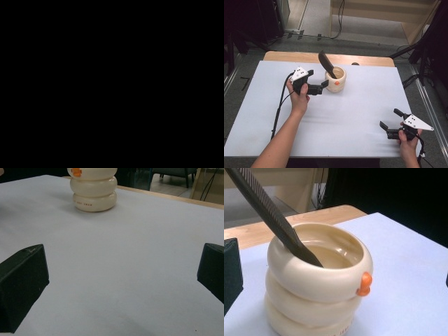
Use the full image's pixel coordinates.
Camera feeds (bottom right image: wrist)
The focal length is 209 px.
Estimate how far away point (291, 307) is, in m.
0.188
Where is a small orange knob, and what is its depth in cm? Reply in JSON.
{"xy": [365, 285], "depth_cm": 17.9}
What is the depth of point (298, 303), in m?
0.184
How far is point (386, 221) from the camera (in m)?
0.529
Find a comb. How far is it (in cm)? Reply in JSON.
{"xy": [258, 199], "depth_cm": 13.9}
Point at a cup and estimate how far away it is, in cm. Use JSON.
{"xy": [317, 290], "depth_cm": 17.0}
